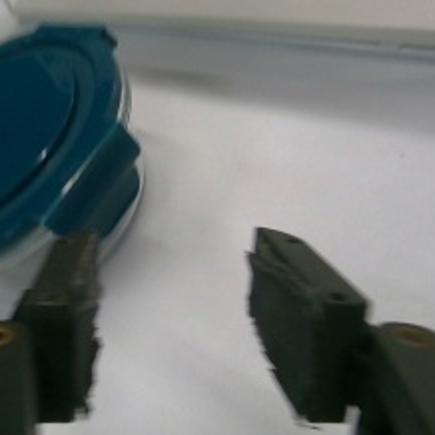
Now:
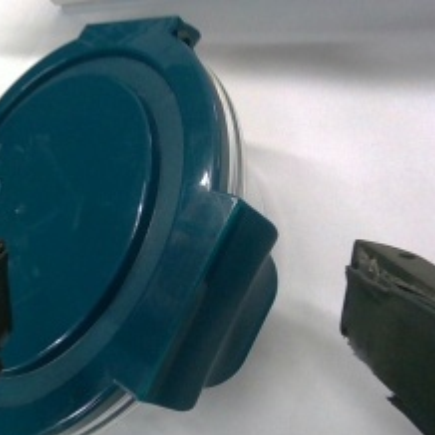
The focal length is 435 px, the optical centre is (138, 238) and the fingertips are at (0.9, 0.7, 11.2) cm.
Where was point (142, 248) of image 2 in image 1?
[60, 147]
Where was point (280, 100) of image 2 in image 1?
[168, 105]
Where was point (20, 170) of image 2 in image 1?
out of view
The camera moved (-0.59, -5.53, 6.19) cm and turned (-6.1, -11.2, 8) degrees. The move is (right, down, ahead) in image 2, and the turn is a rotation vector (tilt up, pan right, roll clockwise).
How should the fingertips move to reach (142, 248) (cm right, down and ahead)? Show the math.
Same point in image 1: (60, 147)
Lens distortion: small
Without the rotation = (60, 147) rotated by (6.1, 11.2, -8) degrees = (130, 106)
Shift in y = 106 - 248 = -142 px
Pixels from centre = 106 - 238 = -132 px
Depth = (focal length · move down - pixels from centre · move ahead) / shift = (435 · (-5.53) - (-132) · 6.19) / (-142) = (-2405.55 - (-817.08)) / (-142) = -1588.47 / (-142) = 11.2 cm
Right of the camera = (x - centre x) · depth / focal length = (142 - 138) · 11.2 / 435 = 0.1 cm
Down from the camera = (y - centre y) · depth / focal length = (248 - 238) · 11.2 / 435 = 0.3 cm
Offset = (right, down, depth) - fingertips = (0.1, 0.3, 11.2) - (0.9, 0.7, 11.2) = (-0.8, -0.4, 0.0) cm
Between the fingers? yes
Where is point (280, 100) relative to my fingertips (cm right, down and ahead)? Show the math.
Same point in image 1: (168, 105)
Lens distortion: small
Without the rotation = (168, 105) rotated by (6.1, 11.2, -8) degrees = (235, 38)
Shift in y = 38 - 100 = -62 px
Pixels from centre = 38 - 238 = -200 px
Depth = (focal length · move down - pixels from centre · move ahead) / shift = (435 · (-5.53) - (-200) · 6.19) / (-62) = (-2405.55 - (-1238)) / (-62) = -1167.55 / (-62) = 18.8 cm
Right of the camera = (x - centre x) · depth / focal length = (280 - 138) · 18.8 / 435 = 6.1 cm
Down from the camera = (y - centre y) · depth / focal length = (100 - 238) · 18.8 / 435 = -6.0 cm
Offset = (right, down, depth) - fingertips = (6.1, -6.0, 18.8) - (0.9, 0.7, 11.2) = (5.2, -6.7, 7.6) cm
Between the fingers? no
